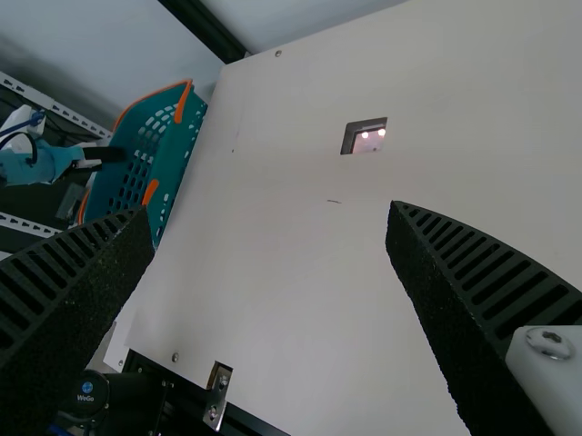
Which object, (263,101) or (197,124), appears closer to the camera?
(263,101)

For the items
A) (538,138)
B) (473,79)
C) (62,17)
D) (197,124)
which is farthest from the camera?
(62,17)

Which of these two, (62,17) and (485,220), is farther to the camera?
(62,17)

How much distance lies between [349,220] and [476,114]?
0.610ft

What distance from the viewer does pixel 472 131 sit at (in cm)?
39.2

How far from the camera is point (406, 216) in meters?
0.109

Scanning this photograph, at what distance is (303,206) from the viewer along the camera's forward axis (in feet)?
1.648

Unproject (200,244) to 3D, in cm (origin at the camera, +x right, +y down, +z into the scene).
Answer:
(-15.6, 4.7, 61.0)

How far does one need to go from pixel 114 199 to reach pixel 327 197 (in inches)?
23.30

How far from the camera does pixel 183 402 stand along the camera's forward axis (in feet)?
1.690

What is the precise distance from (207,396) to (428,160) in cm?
42.3

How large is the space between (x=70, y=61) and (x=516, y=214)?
1193 millimetres

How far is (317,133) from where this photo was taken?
535mm

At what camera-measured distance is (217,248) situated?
58.0 centimetres

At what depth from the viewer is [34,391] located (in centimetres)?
6.7

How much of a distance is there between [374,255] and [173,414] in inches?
15.07

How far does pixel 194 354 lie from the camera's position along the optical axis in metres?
0.528

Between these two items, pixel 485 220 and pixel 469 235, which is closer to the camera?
pixel 469 235

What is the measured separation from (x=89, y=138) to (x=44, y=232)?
0.373 metres

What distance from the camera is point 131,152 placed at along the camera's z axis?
872 millimetres

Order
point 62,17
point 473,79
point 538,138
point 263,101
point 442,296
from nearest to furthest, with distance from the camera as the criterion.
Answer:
point 442,296
point 538,138
point 473,79
point 263,101
point 62,17

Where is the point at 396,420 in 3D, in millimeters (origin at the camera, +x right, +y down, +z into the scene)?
(100, 195, 341)

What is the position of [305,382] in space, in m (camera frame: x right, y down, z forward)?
(0.015, 0.191, 0.409)
